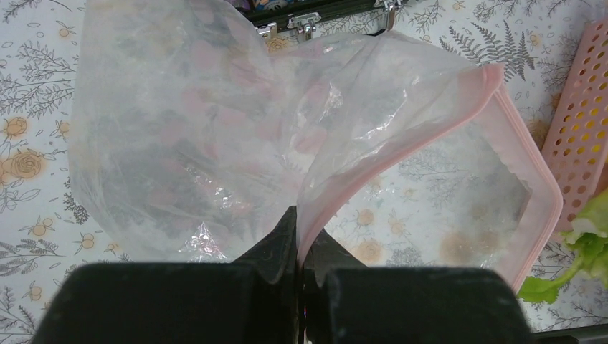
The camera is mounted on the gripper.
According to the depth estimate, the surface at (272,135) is thirty-three centimetres from the camera.
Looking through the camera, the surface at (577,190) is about thirty centimetres away.
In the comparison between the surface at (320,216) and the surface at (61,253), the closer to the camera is the surface at (320,216).
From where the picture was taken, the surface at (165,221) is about thirty-two centimetres away.
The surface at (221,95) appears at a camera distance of thirty-two centimetres.
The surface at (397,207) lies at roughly thirty-five centimetres from the camera.
